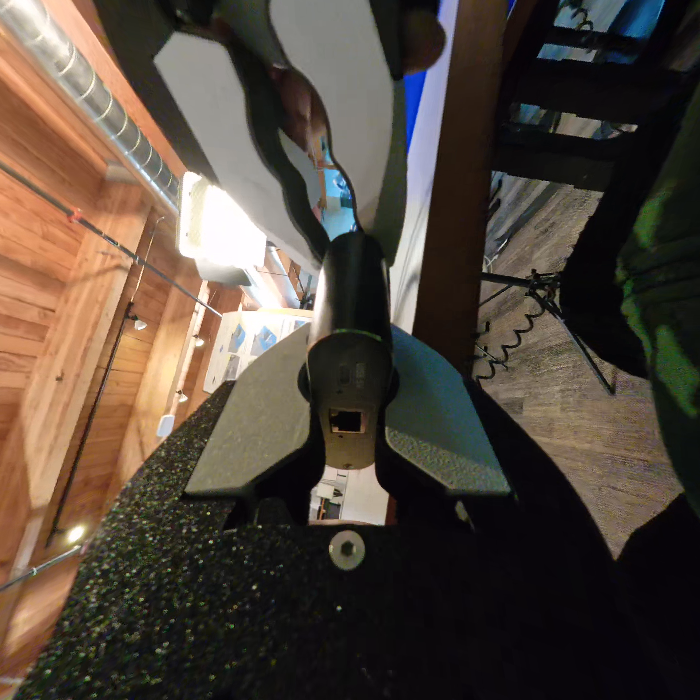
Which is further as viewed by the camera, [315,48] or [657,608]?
[657,608]

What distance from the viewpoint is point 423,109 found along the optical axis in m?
0.336

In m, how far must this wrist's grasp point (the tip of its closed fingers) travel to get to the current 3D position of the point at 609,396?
1.295

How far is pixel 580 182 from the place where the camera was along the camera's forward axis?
61.6cm

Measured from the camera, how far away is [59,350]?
7.839 feet

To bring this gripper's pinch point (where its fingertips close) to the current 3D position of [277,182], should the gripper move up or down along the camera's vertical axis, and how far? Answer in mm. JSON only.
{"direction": "up", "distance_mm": 49}

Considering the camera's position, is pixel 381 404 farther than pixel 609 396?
No

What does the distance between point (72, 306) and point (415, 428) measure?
11.029 feet

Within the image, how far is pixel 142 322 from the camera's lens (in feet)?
10.357

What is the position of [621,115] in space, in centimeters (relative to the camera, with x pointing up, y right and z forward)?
(50.3, 58.4, 63.1)

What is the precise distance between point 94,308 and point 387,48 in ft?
10.581

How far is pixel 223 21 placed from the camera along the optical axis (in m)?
0.100

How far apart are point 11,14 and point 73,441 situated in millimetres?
3049

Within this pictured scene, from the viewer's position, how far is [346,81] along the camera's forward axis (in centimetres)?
8.5

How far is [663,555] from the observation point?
0.243 metres

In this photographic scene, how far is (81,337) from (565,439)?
3355 mm

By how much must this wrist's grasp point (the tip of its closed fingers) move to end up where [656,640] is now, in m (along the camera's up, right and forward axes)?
(-0.216, 0.218, 0.065)

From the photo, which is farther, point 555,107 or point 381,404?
point 555,107

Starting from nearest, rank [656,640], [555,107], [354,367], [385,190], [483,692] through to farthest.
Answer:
[483,692] < [354,367] < [385,190] < [656,640] < [555,107]

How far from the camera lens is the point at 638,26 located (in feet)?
3.465

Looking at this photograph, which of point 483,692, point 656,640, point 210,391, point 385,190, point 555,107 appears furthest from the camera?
point 210,391

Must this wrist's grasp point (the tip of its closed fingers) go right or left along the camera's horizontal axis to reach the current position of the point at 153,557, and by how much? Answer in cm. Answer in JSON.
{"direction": "left", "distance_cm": 3.4}

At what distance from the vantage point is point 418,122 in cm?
38.6

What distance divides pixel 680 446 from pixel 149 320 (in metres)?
4.284

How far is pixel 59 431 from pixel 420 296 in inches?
125.95

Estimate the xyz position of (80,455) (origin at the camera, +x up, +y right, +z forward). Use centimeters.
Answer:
(-101.8, -260.9, 284.2)

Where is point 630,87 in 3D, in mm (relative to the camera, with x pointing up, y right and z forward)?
(529, 565, 592)
